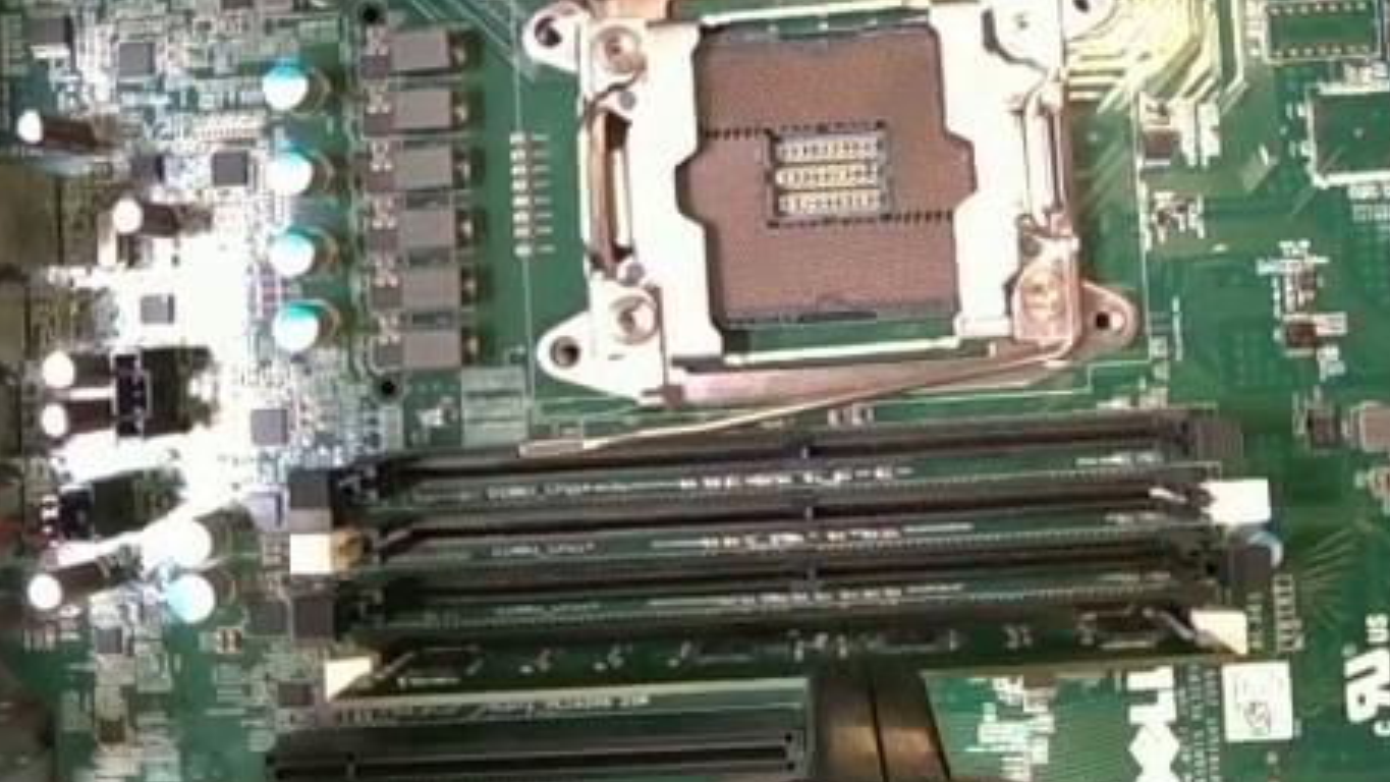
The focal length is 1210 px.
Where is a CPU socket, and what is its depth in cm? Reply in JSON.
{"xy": [823, 154], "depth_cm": 21.0}
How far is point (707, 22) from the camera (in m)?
0.210
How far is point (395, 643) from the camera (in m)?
0.206
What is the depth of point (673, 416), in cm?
20.9
